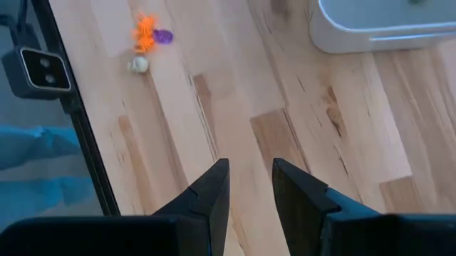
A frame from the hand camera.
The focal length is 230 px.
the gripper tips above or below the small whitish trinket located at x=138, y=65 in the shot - Below.
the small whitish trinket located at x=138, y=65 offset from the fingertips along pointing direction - 16.1 centimeters.
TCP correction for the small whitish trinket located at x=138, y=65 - Left: 11.2 centimeters, up: 3.2 centimeters.
